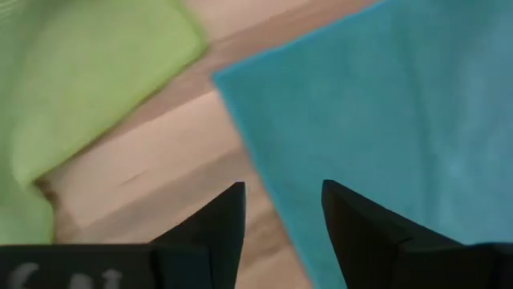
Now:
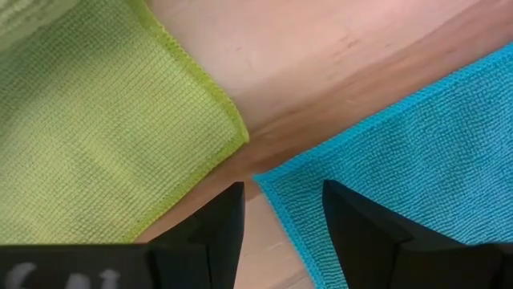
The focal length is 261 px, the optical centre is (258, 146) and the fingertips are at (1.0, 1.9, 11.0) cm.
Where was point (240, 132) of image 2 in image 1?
[202, 41]
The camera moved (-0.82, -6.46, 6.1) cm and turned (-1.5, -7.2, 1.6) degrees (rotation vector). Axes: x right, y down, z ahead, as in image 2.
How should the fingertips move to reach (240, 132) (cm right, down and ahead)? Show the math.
In image 1: (202, 41)
Lens distortion: small
Corrected for the turn = (202, 41) rotated by (1.5, 7.2, -1.6) degrees = (232, 36)
Parallax in y = 36 − 132 = -96 px
Pixels from centre = 36 − 146 = -110 px
Depth = (focal length × move down − pixels from centre × move ahead) ÷ parallax = (261 × (-6.46) − (-110) × 6.1) ÷ (-96) = (-1686.06 − (-671)) ÷ (-96) = -1015.06 ÷ (-96) = 10.6 cm
Right of the camera = (x − centre x) × depth ÷ focal length = (240 − 258) × 10.6 ÷ 261 = -0.7 cm
Down from the camera = (y − centre y) × depth ÷ focal length = (132 − 146) × 10.6 ÷ 261 = -0.6 cm
Offset = (right, down, depth) − fingertips = (-0.7, -0.6, 10.6) − (1.0, 1.9, 11.0) = (-1.7, -2.5, -0.4) cm
Between the fingers? no
